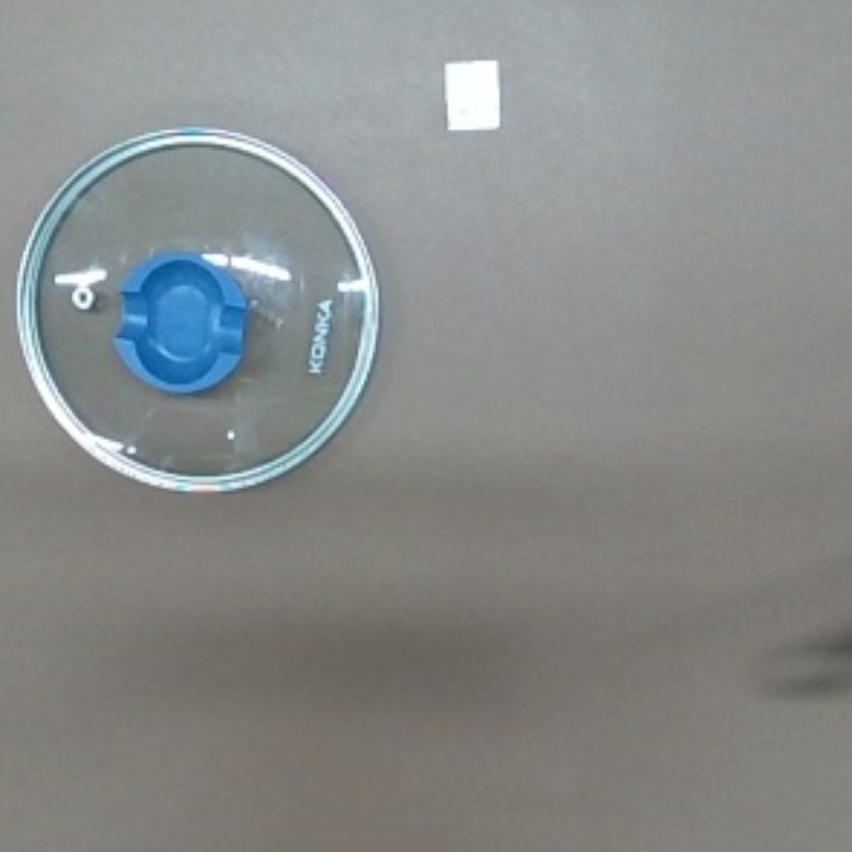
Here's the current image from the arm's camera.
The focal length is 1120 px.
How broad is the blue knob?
about 5.3cm
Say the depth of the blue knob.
about 49.1cm
